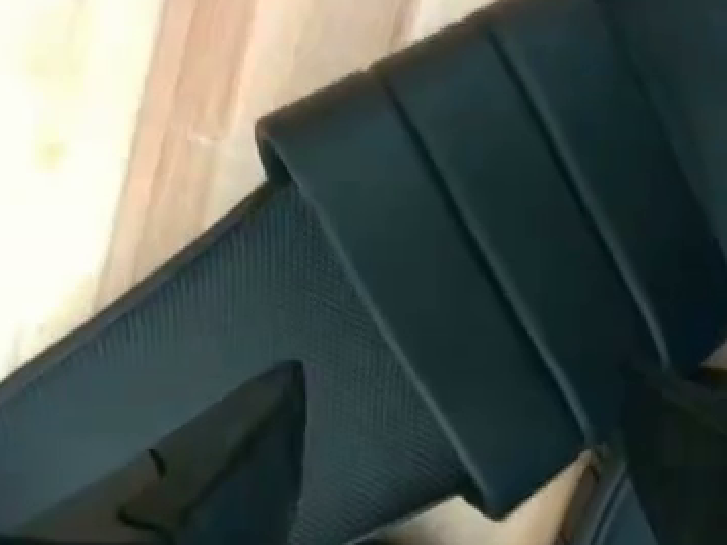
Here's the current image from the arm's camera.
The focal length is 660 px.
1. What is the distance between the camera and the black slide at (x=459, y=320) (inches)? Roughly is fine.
Around 5 in
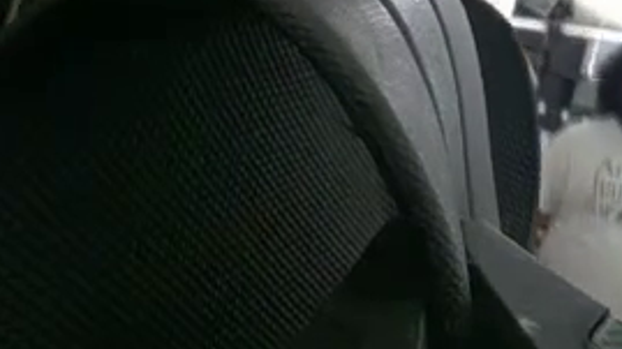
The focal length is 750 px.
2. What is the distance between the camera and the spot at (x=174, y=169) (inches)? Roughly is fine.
Around 5 in
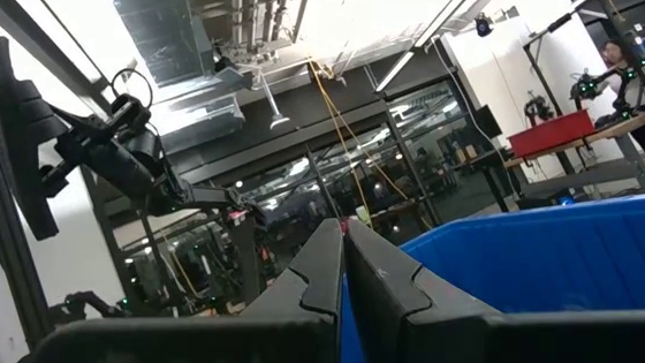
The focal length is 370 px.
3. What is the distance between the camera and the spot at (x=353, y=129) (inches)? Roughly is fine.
Around 216 in
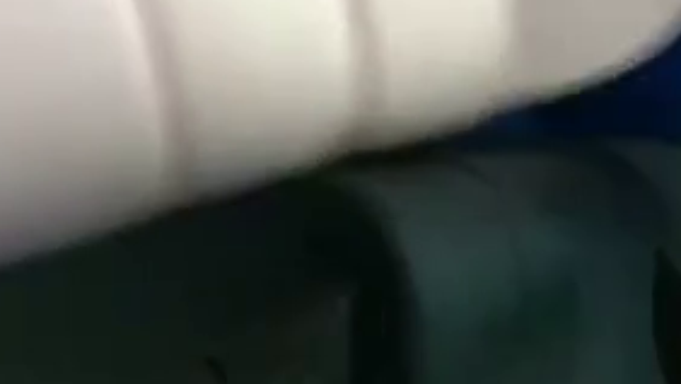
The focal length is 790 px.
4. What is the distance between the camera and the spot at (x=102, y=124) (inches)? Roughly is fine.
Around 4 in
